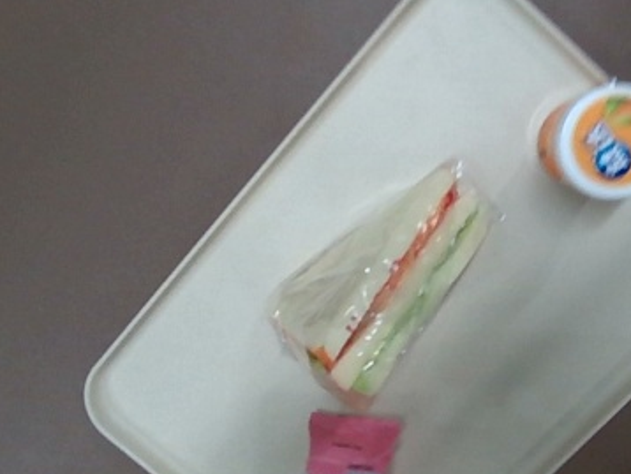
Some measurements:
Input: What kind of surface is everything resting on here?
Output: A pale tray on a brown surface
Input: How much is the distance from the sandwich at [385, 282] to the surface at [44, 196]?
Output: About 8.9 inches apart.
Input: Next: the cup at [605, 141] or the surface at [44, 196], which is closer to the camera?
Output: Going with the cup at [605, 141].
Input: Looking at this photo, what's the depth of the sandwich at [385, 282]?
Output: Somewhere near 15.5 inches.
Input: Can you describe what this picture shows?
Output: A plastic-wrapped triangular sandwich, a pink packet and a small container with an orange top sit on a pale tray over a brown surface.
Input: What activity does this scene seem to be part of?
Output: Arranging or clearing food on a tray
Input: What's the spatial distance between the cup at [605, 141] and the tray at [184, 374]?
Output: That's roughly 11.8 inches.
